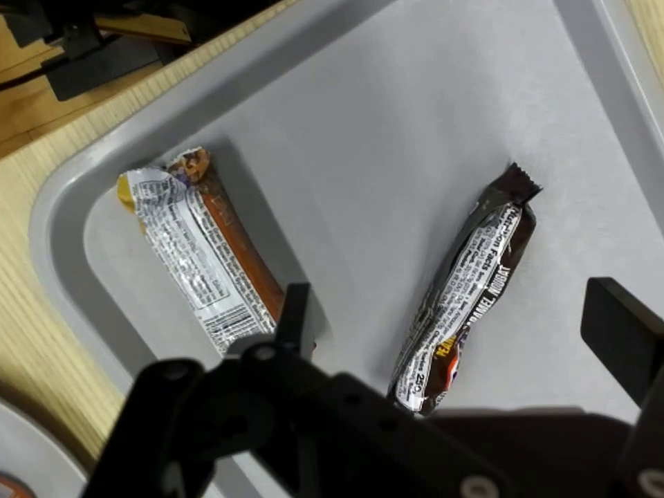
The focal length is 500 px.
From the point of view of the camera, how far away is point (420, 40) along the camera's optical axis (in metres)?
0.23

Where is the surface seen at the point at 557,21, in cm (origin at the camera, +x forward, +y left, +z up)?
(21.8, -10.0, 10.1)

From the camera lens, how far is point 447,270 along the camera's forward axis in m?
0.24

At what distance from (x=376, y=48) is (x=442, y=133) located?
0.163 ft

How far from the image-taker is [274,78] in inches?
9.38

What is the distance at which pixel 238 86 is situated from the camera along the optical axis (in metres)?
0.23

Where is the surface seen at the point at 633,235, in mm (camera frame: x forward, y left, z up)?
(242, -148, 7)

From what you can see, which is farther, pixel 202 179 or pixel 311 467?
pixel 202 179

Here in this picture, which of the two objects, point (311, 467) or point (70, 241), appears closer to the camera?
point (311, 467)

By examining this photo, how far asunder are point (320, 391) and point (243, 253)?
15.6cm

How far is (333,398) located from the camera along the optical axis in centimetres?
9.0

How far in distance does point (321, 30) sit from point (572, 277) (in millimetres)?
171

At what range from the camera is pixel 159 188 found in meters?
0.25

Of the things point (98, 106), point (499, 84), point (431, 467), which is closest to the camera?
point (431, 467)

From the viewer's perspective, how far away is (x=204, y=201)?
234 millimetres

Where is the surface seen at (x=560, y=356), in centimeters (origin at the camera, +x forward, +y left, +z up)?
(26.4, -12.2, -5.7)

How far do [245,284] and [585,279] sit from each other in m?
0.17

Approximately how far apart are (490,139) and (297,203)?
9.9 cm

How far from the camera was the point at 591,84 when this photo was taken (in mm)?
224

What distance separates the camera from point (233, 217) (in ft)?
0.81

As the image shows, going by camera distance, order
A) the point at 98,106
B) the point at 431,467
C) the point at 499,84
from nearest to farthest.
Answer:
the point at 431,467 < the point at 499,84 < the point at 98,106

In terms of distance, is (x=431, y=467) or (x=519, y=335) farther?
(x=519, y=335)

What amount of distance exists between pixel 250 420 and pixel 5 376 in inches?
10.97
